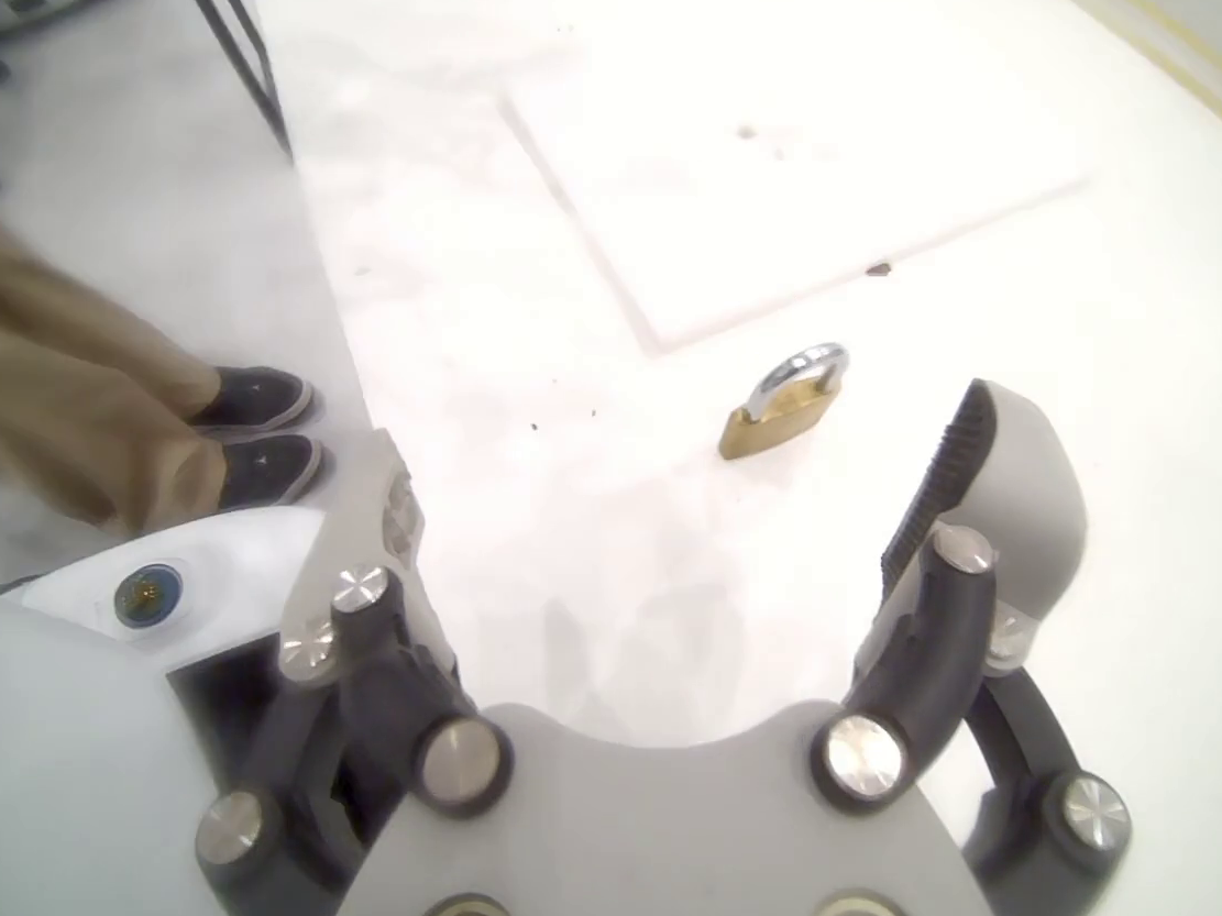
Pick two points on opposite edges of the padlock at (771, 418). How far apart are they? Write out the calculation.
Real size ≈ 6.2 cm
Edges: (730, 460), (842, 348)
Size in pixels = √((842 - 730)² + (460 - 348)²) = 158 px
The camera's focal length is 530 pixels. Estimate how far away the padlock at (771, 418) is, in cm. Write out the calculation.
Distance from the camera = focal length · real size / size in pixels = 530 · 6.2 / 158 = 20.8 cm
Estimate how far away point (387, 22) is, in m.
0.325
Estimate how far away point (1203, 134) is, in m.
0.347
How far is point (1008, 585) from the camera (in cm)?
7.6
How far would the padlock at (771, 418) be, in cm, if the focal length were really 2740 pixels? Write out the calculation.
Distance from the camera = focal length · real size / size in pixels = 2740 · 6.2 / 158 = 107.5 cm
